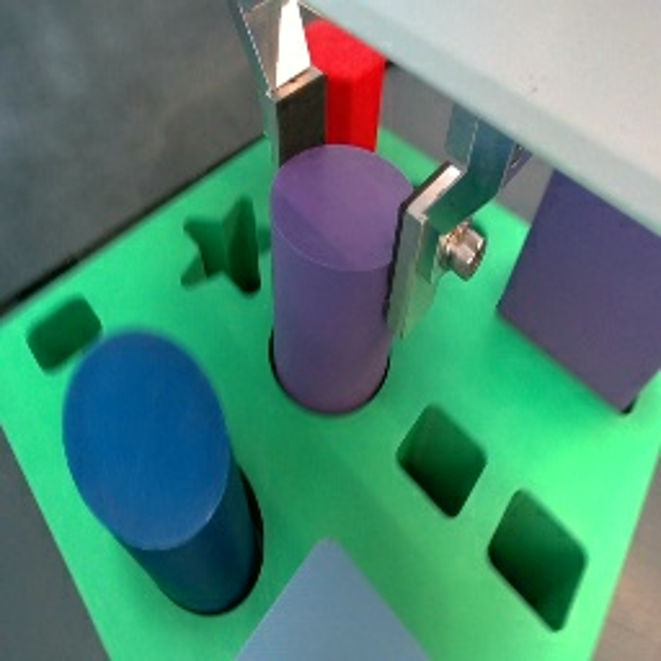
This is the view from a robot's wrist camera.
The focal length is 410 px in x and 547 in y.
1. How broad is the slim matte purple cylinder? (in m)
0.037 meters.
